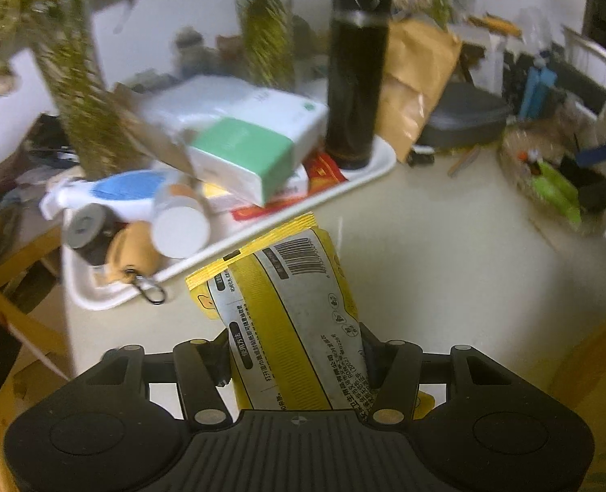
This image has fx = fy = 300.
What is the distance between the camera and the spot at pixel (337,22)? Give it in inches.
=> 9.5 in
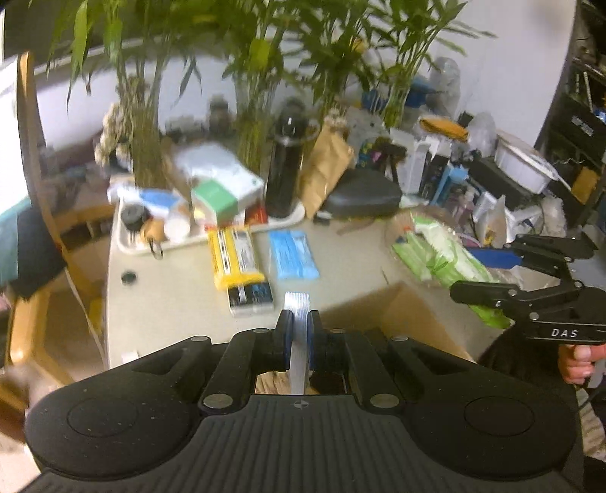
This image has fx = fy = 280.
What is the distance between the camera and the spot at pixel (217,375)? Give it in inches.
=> 2.7 in
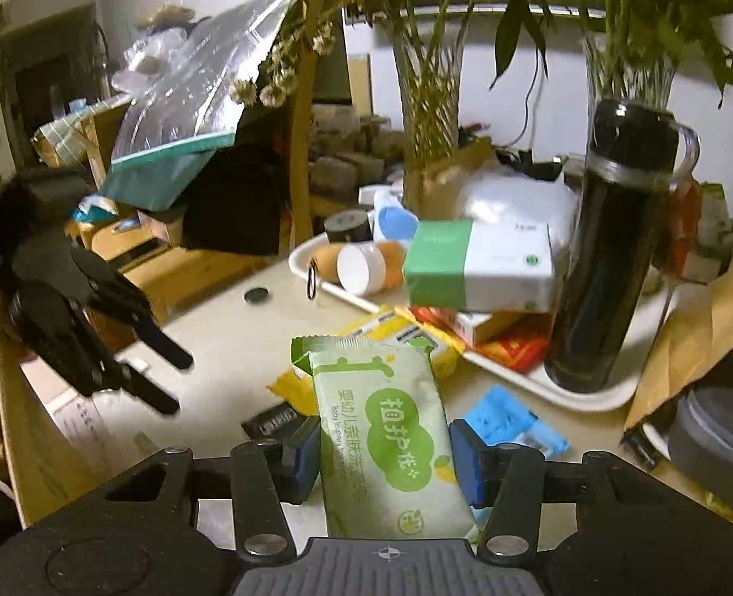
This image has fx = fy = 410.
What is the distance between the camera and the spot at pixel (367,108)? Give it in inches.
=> 49.8 in
